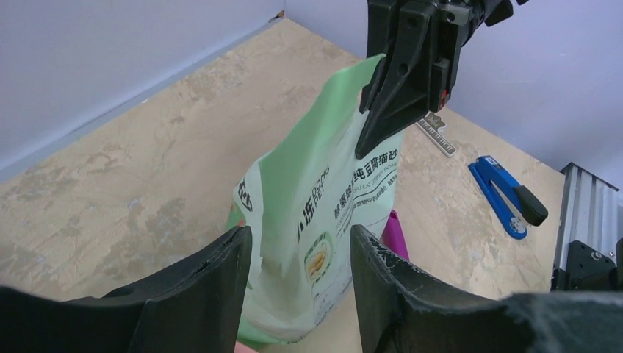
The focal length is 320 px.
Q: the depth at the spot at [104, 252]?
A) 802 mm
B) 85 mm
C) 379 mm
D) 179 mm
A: C
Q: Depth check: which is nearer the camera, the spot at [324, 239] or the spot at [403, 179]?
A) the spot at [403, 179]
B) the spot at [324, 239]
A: B
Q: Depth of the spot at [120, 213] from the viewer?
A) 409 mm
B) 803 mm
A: A
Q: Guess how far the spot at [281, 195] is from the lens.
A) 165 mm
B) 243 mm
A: A
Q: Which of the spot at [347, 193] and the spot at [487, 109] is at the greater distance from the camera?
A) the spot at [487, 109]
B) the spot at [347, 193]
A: A
